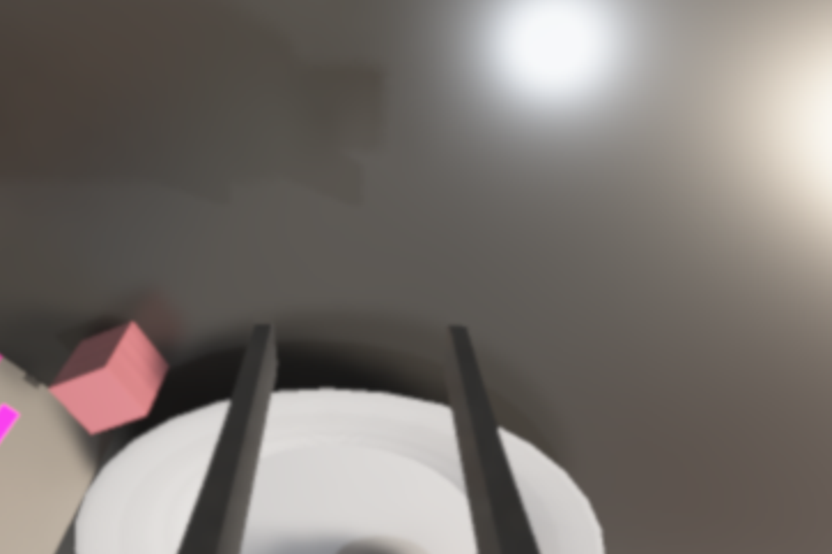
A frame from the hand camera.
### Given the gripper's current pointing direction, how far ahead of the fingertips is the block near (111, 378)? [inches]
Around 1.4 inches

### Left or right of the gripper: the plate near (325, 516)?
Left

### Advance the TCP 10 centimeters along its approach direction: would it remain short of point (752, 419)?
No

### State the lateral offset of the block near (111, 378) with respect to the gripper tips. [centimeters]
7.5 centimeters left

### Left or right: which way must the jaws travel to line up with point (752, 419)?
Right

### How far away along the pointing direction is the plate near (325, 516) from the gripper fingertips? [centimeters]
Around 5.4 centimeters

